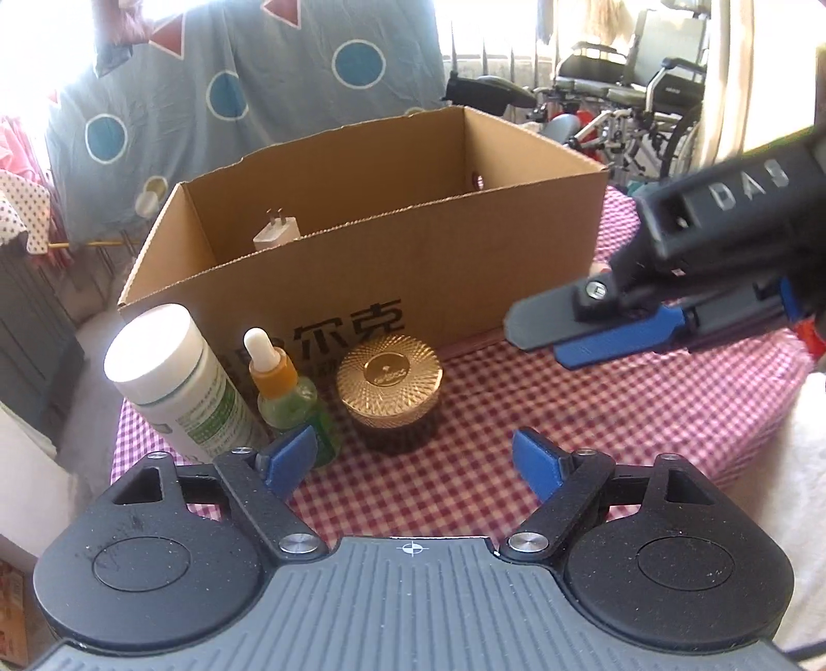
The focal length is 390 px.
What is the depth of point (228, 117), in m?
1.152
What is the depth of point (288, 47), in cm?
106.1
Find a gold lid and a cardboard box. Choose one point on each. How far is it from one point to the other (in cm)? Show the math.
Gold lid: at (388, 381), depth: about 19.0 cm
Cardboard box: at (431, 220), depth: about 18.9 cm
Gap in the image plane: about 8.3 cm
Depth gap = 19.0 - 18.9 = 0.1 cm
Straight-line distance = sqrt(gap in the image plane^2 + depth gap^2) = sqrt(8.3^2 + 0.1^2) = 8.3 cm
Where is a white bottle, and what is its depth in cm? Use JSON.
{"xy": [161, 364], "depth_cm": 13.0}
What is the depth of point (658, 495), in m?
0.067
